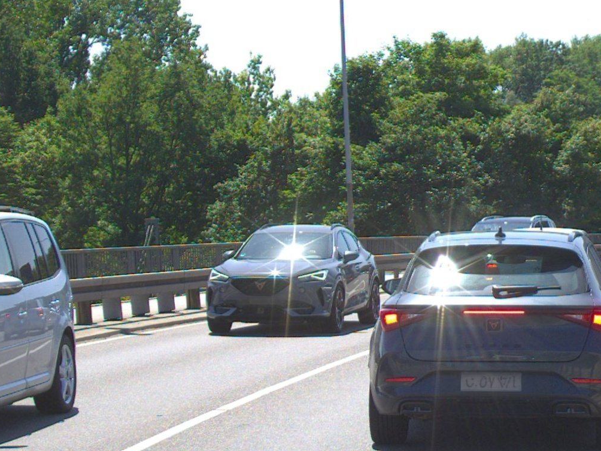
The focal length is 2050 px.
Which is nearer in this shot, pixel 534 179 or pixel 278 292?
pixel 278 292

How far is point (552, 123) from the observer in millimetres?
74581

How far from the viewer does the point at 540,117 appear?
248ft

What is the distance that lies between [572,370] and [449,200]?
201ft

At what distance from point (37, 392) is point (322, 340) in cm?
1128

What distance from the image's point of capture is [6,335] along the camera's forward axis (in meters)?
14.3

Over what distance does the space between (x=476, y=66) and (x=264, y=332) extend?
5138cm

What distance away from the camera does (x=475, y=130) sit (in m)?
74.1

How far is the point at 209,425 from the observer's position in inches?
606

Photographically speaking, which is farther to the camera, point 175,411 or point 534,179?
point 534,179

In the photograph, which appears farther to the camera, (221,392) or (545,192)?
(545,192)

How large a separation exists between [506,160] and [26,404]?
202 feet

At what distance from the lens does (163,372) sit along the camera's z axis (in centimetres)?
2097

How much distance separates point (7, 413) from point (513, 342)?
12.3ft

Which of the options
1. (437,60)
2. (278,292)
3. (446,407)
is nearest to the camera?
(446,407)

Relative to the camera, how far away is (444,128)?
74.8m

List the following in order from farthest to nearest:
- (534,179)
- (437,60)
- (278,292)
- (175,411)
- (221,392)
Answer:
(437,60) → (534,179) → (278,292) → (221,392) → (175,411)

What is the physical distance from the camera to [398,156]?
253 feet

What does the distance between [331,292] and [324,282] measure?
0.17 metres

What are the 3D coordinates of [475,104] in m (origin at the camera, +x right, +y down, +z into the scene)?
(6.65, -4.58, 77.90)

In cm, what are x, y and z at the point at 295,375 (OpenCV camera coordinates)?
(-5, 146, 2013)

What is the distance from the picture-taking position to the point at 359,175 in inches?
3079

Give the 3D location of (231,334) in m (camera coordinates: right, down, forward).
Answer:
(-0.93, 1.47, 27.96)
